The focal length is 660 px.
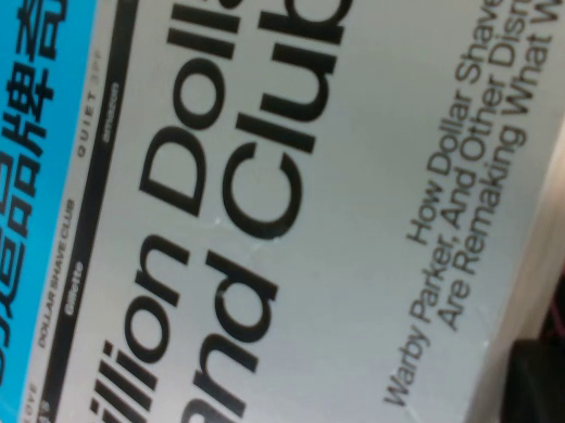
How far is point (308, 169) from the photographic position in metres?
0.121

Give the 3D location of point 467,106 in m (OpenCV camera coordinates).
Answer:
(0.029, -0.017, 0.104)

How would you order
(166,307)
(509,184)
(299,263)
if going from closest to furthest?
(509,184)
(299,263)
(166,307)

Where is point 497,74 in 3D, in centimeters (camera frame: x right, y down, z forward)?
(3.3, -2.1, 10.2)

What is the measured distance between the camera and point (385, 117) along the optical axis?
11.2 centimetres

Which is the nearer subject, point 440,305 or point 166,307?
point 440,305

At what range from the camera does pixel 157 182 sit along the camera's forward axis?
0.469 feet

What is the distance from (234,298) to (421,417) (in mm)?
43

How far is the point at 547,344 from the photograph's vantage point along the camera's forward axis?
117 millimetres

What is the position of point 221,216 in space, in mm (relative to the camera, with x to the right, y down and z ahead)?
(-12, 1, 133)

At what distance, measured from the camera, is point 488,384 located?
4.23 inches

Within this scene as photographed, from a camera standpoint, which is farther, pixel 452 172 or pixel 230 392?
pixel 230 392

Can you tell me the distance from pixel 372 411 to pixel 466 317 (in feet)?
0.081

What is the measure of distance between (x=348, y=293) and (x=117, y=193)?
6.2 cm

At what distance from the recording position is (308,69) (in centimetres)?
12.0

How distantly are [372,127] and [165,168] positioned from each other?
0.050 m

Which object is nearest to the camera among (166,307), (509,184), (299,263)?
(509,184)

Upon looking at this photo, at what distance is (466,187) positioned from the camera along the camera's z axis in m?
0.105

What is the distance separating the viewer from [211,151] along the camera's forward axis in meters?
0.134

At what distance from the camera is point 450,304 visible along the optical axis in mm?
107

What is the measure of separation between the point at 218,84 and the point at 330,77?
2.6cm

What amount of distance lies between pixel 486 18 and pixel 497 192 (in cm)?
2.7
